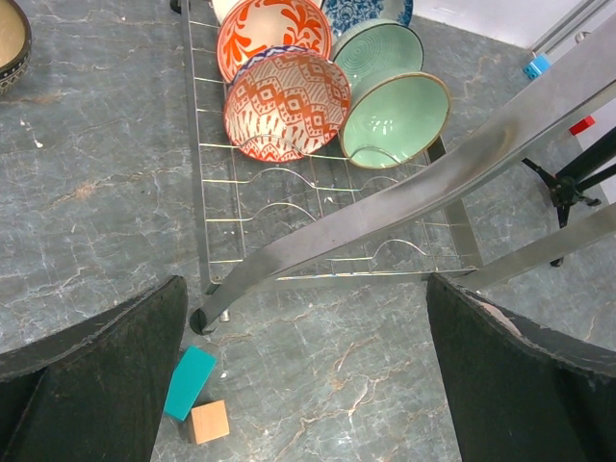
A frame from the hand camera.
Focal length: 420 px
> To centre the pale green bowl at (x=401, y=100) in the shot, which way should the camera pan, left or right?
right
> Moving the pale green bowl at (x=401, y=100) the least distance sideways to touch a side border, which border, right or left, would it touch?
right
